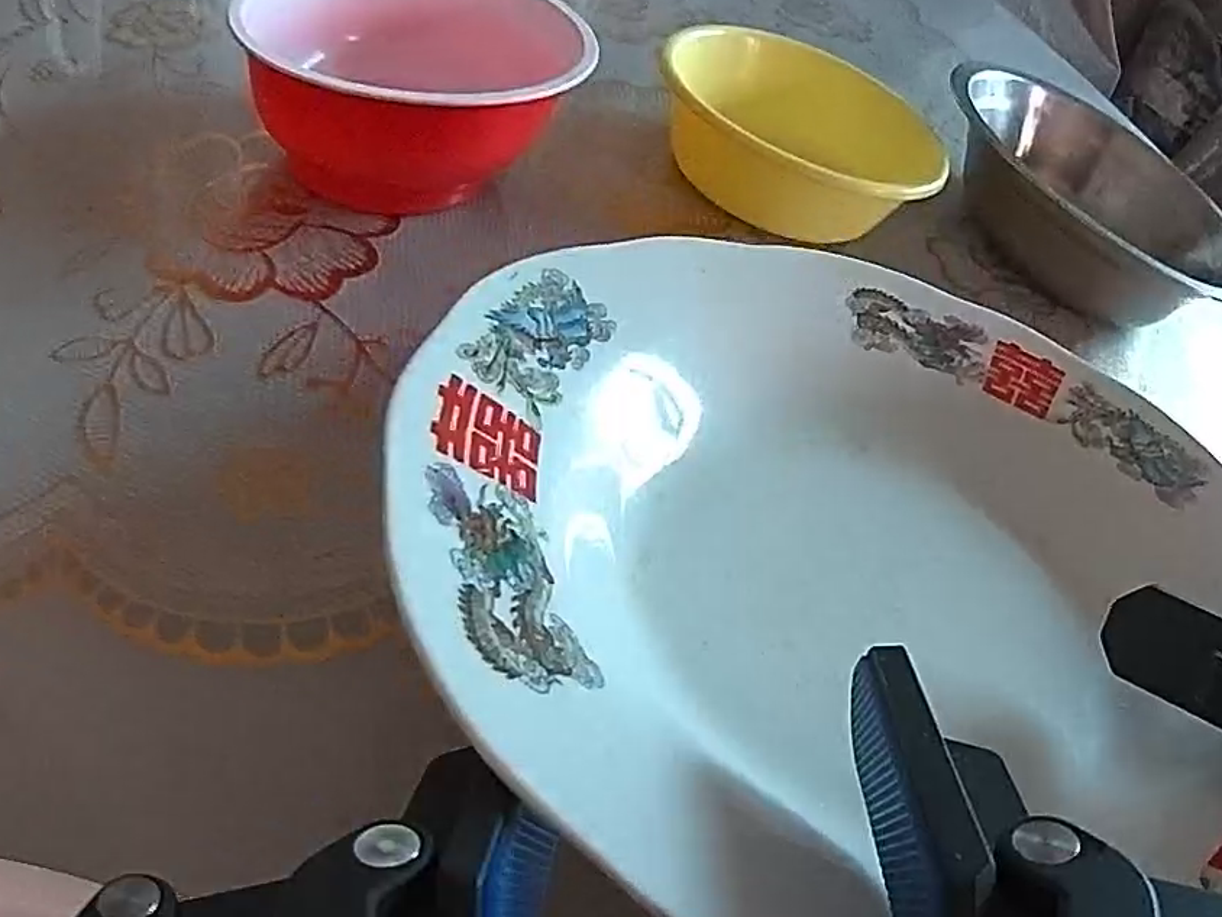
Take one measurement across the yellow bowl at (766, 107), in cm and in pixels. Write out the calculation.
Actual span ≈ 9.1 cm
Edge pixels: (666, 82), (920, 198)
Span in the image = √((920 - 666)² + (198 - 82)²) = 279 px
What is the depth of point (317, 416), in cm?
19.0
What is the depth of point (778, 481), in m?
0.178
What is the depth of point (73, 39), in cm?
25.0
